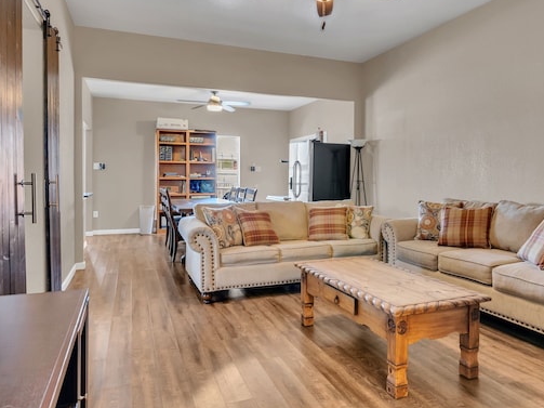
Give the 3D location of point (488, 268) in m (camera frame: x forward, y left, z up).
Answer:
(2.99, -1.66, -0.50)

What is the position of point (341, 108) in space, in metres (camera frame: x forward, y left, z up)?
(6.97, -1.22, 1.67)

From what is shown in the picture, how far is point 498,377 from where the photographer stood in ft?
7.39

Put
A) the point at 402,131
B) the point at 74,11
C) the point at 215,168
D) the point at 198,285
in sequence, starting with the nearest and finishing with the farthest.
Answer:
the point at 198,285, the point at 74,11, the point at 402,131, the point at 215,168

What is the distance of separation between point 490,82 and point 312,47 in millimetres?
2429

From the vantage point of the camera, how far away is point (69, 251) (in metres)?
4.67

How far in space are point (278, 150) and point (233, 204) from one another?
16.6 ft

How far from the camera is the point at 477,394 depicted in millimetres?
2078

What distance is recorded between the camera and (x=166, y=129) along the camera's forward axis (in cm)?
830

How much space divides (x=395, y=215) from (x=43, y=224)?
4.19 metres

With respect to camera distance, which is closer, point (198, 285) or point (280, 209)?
point (198, 285)

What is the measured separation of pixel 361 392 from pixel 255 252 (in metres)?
1.93

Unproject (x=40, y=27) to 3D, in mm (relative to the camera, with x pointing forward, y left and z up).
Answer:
(3185, 1752, 1342)

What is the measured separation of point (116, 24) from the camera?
489cm

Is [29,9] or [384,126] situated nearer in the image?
[29,9]

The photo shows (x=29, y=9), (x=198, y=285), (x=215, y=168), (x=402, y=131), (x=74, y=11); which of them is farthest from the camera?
(x=215, y=168)

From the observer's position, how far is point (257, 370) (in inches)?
95.2

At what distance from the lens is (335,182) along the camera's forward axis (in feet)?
21.0

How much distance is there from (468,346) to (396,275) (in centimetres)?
62

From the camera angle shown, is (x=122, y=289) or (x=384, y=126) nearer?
(x=122, y=289)

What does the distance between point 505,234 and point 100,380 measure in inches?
130

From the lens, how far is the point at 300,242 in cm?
424

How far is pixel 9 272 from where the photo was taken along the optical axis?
7.35ft
